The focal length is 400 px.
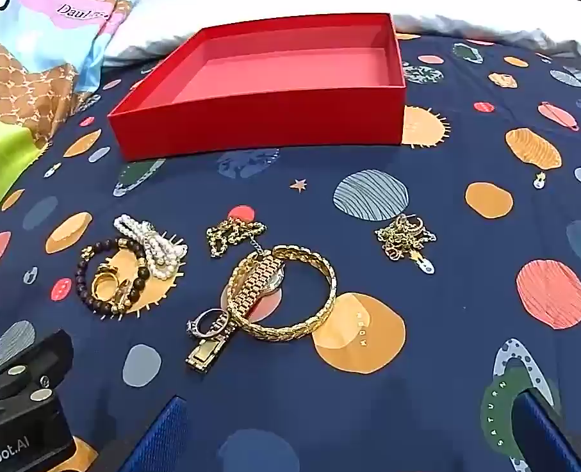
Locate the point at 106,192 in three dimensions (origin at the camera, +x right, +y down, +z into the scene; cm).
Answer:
(-15.9, -4.1, 31.4)

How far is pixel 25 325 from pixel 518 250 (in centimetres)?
32.9

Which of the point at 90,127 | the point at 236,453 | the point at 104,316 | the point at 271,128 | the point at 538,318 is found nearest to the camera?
the point at 236,453

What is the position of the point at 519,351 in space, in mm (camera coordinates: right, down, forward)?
(113, 56, 167)

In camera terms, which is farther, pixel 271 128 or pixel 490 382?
pixel 271 128

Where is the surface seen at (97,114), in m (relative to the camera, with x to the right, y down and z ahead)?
(-0.248, -0.158, 0.448)

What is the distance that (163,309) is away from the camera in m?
0.221

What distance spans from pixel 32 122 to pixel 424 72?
1.573ft

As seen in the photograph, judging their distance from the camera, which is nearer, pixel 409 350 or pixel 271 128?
pixel 409 350

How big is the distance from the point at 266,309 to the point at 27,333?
17.2 centimetres

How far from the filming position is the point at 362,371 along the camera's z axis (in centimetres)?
17.7

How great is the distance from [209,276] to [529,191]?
22.6cm

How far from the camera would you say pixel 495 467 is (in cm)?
13.2

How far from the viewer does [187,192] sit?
291mm

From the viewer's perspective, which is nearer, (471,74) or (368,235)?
(368,235)

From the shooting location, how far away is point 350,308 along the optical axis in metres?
0.203

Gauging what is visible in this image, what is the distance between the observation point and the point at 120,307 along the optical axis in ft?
0.732

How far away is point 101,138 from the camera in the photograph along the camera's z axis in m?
0.392

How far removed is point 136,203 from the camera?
294 mm

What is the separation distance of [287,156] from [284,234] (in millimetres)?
79

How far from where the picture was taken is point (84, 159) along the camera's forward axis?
0.368m

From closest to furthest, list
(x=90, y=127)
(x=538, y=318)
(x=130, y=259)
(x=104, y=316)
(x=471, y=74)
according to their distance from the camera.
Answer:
(x=538, y=318)
(x=104, y=316)
(x=130, y=259)
(x=471, y=74)
(x=90, y=127)

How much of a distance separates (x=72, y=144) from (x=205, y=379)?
349mm
